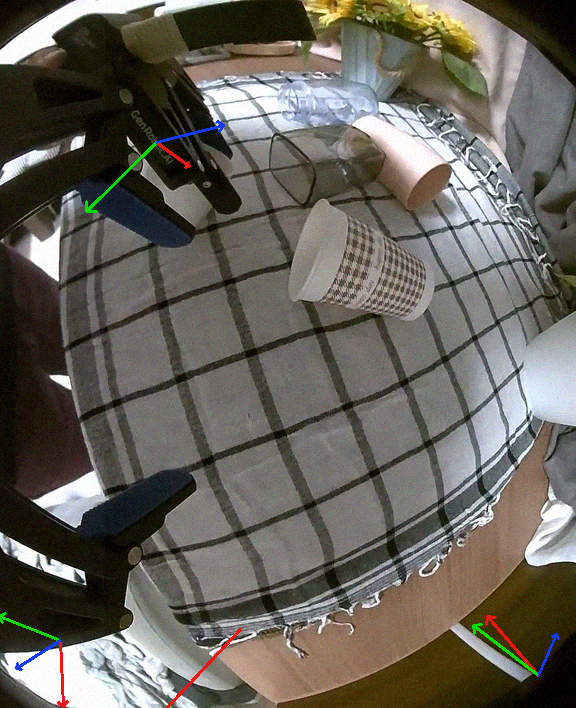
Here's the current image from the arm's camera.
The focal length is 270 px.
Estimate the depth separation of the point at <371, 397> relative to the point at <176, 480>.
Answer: Approximately 0.103 metres.
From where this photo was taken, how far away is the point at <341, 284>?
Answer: The point at <341, 284> sits about 0.158 metres away.
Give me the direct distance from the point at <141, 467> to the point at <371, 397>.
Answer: About 0.179 metres apart.
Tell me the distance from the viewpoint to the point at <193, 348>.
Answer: The point at <193, 348> sits about 0.191 metres away.
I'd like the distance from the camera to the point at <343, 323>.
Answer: Roughly 0.206 metres from the viewpoint.
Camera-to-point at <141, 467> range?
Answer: Estimated at 0.171 metres.
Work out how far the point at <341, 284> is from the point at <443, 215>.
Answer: approx 0.226 metres
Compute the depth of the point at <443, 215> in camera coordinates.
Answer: Depth: 0.248 metres.
